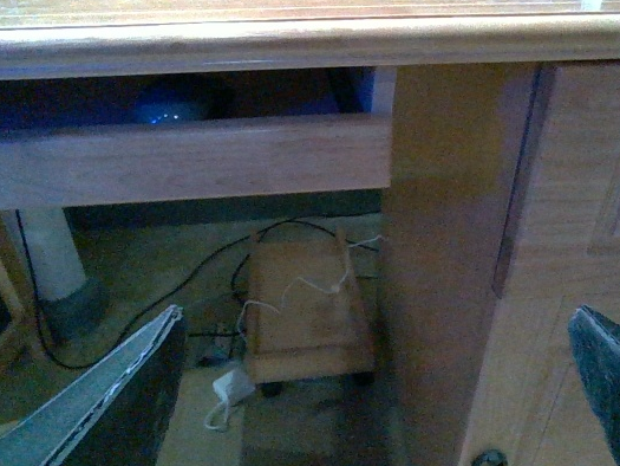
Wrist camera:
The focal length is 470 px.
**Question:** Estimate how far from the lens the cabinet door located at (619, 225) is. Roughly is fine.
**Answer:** Around 361 millimeters.

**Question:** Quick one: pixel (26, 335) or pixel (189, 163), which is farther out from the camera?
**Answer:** Pixel (26, 335).

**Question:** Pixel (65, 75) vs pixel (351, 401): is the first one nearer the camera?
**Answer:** Yes.

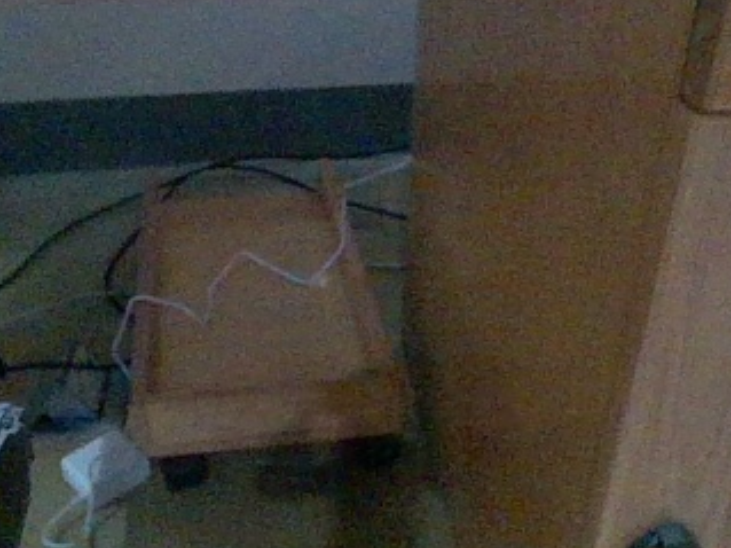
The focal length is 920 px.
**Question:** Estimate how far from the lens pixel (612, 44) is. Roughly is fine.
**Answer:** Around 394 millimeters.

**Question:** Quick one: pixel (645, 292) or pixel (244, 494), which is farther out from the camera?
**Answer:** Pixel (244, 494).

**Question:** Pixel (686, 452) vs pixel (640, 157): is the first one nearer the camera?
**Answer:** No.

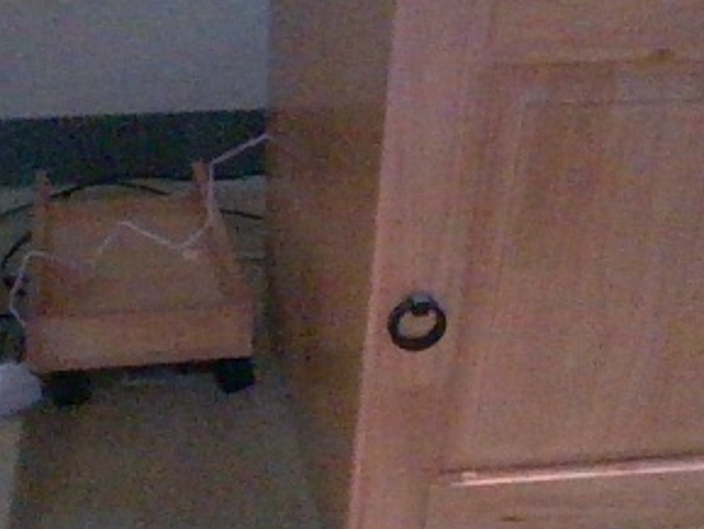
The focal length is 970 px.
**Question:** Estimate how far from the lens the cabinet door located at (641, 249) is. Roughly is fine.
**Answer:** Around 723 millimeters.

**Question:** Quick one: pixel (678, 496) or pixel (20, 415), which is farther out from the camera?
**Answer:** Pixel (20, 415).

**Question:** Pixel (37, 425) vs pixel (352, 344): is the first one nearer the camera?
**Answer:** No.

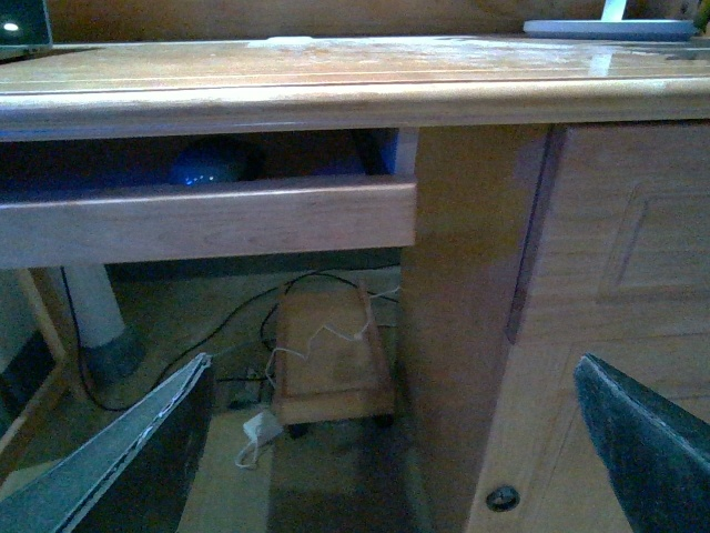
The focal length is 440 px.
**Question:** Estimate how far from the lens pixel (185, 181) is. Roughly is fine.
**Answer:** Around 301 millimeters.

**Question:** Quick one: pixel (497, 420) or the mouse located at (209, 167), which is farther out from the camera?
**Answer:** Pixel (497, 420).

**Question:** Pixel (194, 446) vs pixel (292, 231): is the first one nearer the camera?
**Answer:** Yes.

